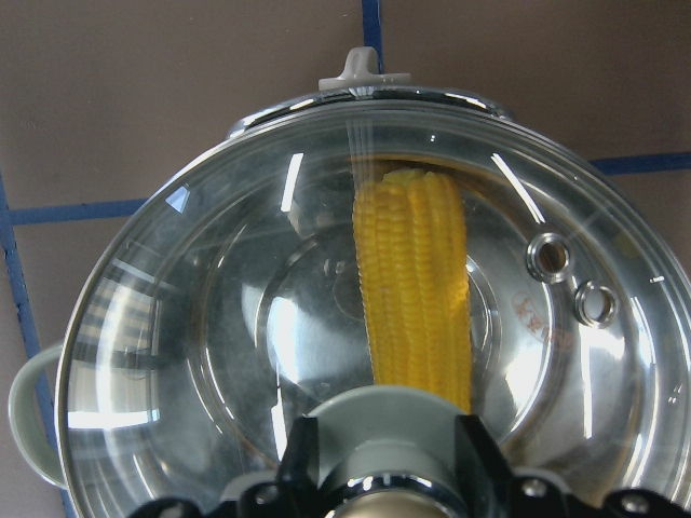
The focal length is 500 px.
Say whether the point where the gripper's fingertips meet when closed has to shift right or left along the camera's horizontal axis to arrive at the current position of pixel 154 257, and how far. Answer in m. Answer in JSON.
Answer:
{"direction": "left", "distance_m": 0.085}

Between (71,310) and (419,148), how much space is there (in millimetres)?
263

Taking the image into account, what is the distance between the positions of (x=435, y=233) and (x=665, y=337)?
0.093m

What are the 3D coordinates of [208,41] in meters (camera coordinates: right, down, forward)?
(-0.082, -0.122, 0.284)

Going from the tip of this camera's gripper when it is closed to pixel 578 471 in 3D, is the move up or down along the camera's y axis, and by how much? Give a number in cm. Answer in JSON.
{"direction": "down", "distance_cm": 3.7}

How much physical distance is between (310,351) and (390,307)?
87 millimetres

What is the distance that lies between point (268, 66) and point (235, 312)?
0.463 feet

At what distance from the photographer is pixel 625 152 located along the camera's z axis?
0.954 ft

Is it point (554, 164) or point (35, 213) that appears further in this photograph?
point (35, 213)

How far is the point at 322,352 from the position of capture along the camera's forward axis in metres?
0.289

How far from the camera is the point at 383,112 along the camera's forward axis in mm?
173

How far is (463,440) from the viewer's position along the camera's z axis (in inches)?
5.28

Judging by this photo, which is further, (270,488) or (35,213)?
(35,213)

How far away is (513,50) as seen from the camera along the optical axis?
28.0 cm

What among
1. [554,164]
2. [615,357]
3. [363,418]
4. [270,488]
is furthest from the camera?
[615,357]

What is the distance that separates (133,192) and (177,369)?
0.423 ft

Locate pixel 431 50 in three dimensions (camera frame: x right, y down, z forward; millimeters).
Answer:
(45, -116, 282)

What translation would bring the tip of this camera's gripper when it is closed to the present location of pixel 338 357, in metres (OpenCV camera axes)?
(-0.019, -0.001, 0.130)

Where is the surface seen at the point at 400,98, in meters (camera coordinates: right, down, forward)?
(0.016, -0.054, 0.172)

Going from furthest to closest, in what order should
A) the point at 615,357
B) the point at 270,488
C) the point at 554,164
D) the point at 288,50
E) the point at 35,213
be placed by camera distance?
the point at 35,213, the point at 288,50, the point at 615,357, the point at 554,164, the point at 270,488

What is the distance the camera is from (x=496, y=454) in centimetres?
12.3

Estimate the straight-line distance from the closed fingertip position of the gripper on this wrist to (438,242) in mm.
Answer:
88

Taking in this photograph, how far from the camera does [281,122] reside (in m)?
0.173

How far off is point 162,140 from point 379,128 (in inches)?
6.86

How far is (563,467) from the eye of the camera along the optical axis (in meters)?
0.240

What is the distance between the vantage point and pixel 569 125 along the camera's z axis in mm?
288

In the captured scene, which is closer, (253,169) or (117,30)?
(253,169)
